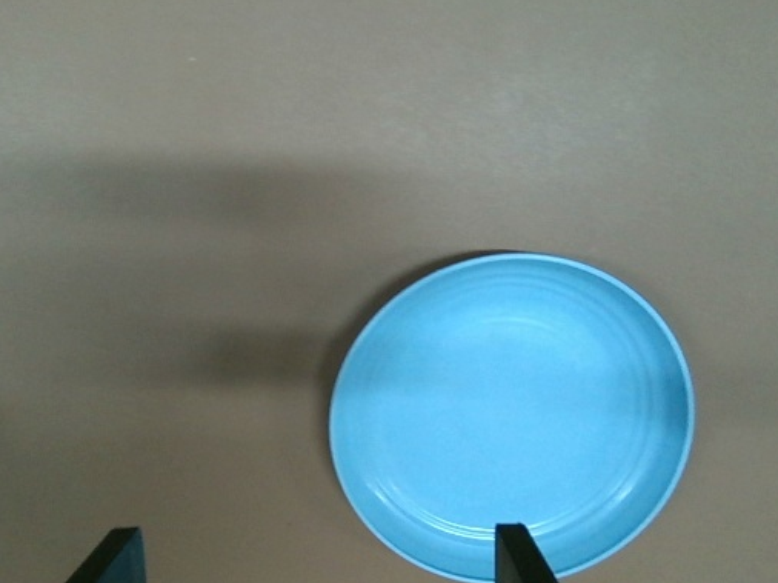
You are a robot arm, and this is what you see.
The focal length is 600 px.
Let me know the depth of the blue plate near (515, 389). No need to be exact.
around 34 centimetres
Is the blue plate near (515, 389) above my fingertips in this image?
yes
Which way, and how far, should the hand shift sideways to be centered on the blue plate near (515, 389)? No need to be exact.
right: 10 centimetres
